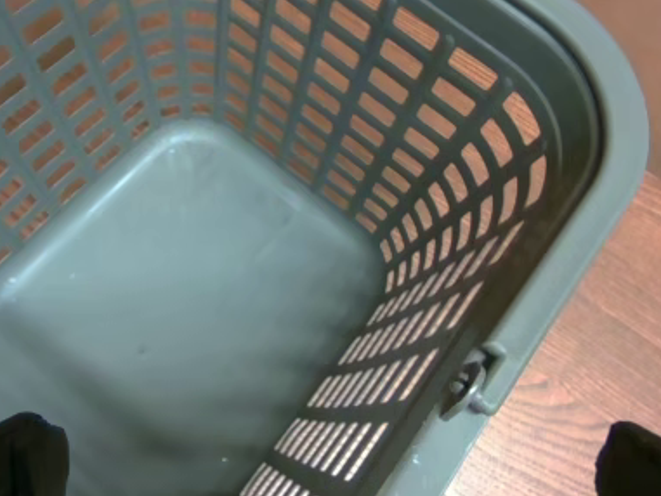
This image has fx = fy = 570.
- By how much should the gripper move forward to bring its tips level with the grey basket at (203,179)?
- Approximately 14.8 inches.
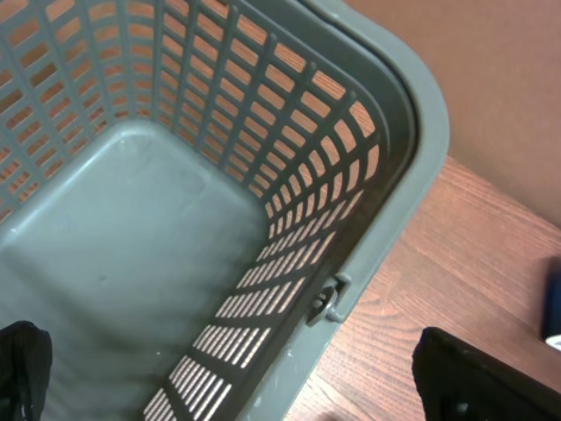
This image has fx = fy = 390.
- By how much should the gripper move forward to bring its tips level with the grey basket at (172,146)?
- Approximately 15.5 inches.
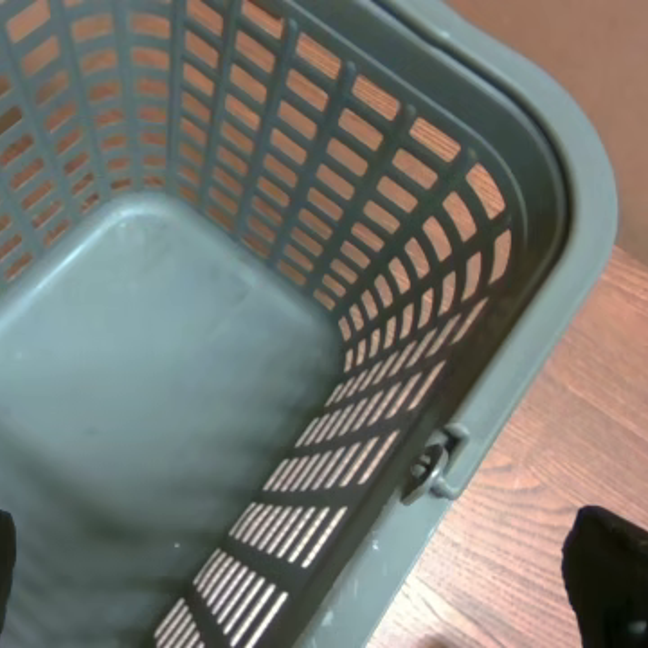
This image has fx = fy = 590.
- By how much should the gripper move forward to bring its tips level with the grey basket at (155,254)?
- Approximately 14.6 inches.
